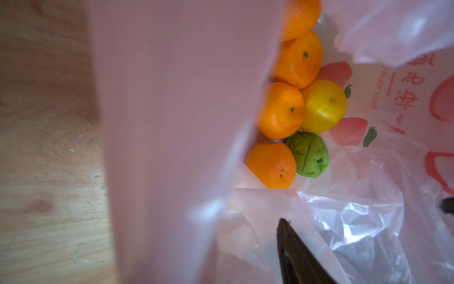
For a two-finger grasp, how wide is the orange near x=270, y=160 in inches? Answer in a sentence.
My estimate is 2.8 inches.
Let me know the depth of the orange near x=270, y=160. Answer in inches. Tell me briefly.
8.7 inches from the camera.
